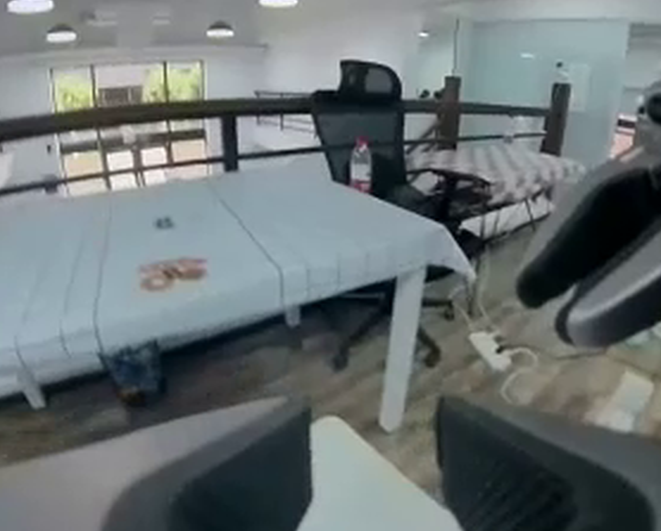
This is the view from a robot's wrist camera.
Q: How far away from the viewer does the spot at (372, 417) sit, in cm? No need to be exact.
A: 121 cm
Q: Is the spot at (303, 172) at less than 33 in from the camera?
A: No
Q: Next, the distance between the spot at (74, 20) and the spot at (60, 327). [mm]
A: 6137 mm
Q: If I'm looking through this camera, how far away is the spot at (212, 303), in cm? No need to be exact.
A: 56 cm
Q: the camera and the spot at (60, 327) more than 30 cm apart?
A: Yes
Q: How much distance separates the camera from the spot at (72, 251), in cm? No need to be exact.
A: 67 cm
